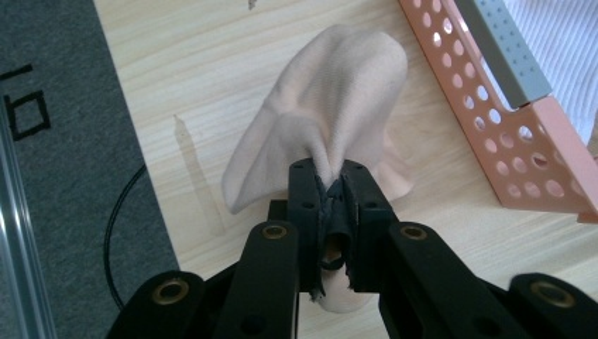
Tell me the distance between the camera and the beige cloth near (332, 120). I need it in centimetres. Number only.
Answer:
12.3
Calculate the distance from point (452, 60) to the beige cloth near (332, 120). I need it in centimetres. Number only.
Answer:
11.4
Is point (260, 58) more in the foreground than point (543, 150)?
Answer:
Nope
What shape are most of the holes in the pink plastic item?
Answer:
Round
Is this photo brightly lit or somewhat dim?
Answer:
Somewhat dim
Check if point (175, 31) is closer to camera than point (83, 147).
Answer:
Yep
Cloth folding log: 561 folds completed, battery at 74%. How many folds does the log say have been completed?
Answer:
561 folds
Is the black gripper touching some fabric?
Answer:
Yes, it is
